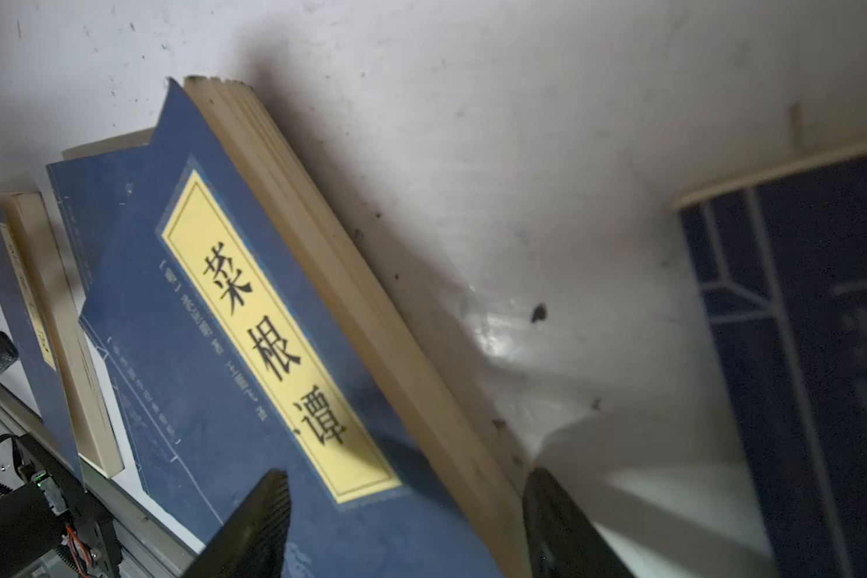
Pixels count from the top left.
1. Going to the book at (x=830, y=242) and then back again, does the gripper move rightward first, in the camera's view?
Yes
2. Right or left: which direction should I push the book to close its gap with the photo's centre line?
Left
